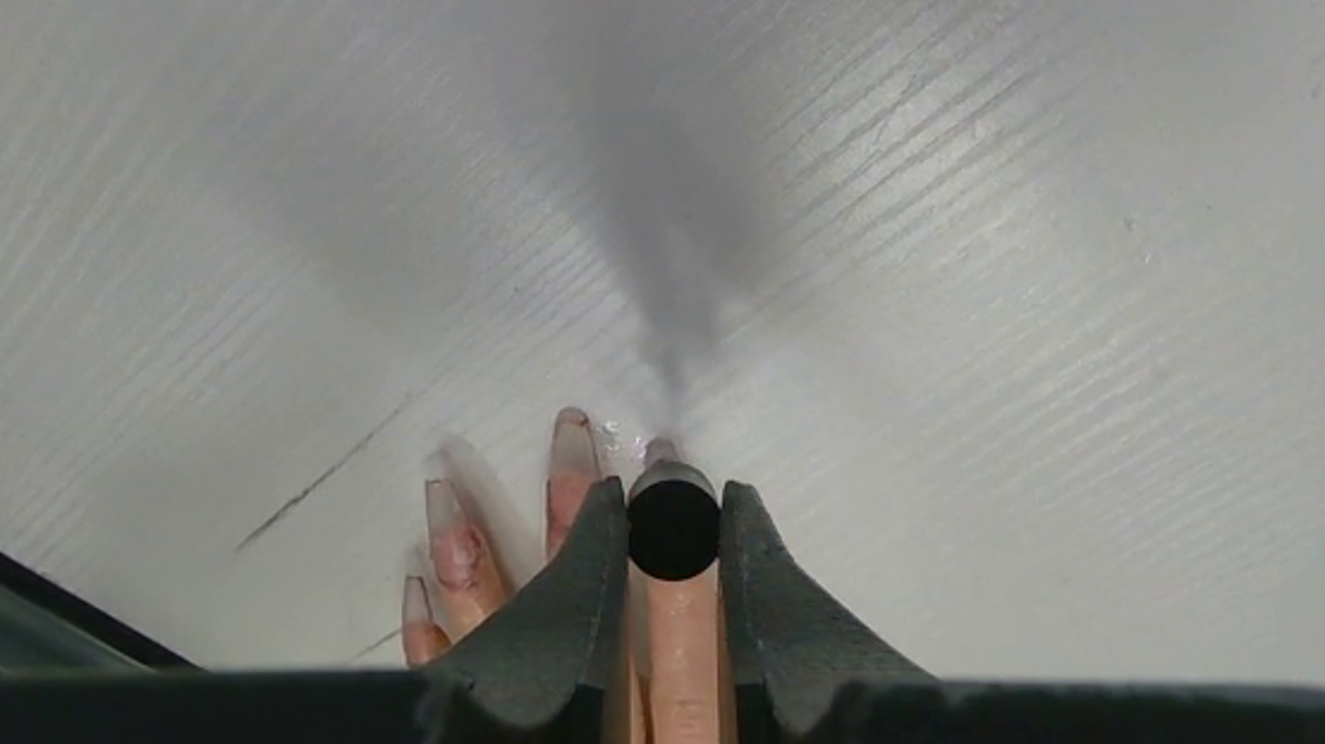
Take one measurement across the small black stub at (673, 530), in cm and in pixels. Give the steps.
Physical size ≈ 1.6 cm
Edge pixels: (673, 479), (673, 580)
Size in pixels = 580 - 479 = 101 px
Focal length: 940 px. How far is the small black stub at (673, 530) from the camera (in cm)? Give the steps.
Distance from the camera = focal length × physical size / size in pixels = 940 × 1.6 / 101 = 14.9 cm
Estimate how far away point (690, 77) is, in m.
0.144
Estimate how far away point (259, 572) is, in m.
0.209
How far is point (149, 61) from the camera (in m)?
0.145
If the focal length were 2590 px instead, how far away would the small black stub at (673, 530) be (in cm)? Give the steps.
Distance from the camera = focal length × physical size / size in pixels = 2590 × 1.6 / 101 = 41.0 cm
